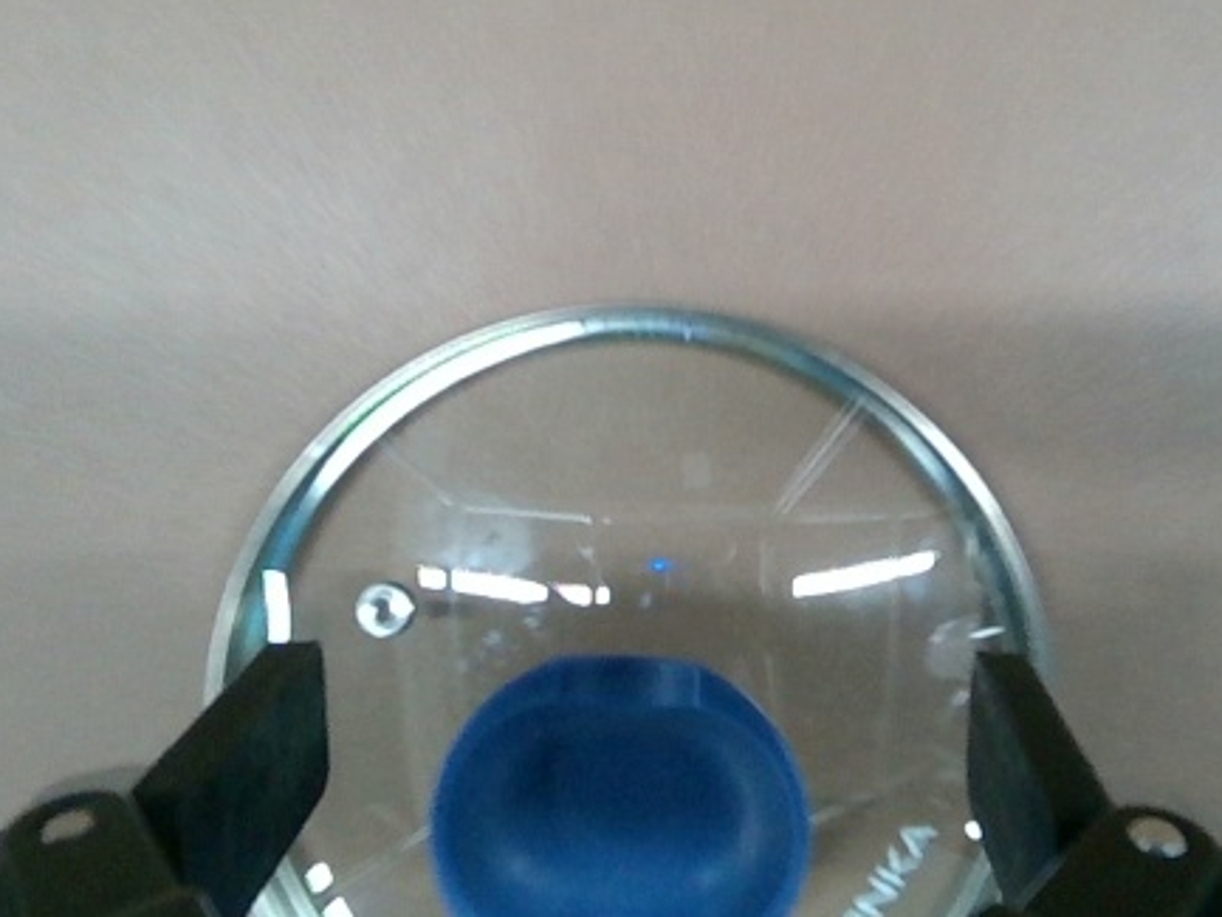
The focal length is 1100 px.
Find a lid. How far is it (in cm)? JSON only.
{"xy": [656, 483], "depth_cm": 23.0}
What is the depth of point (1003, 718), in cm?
13.3
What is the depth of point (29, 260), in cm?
23.0
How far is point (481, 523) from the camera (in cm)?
23.0
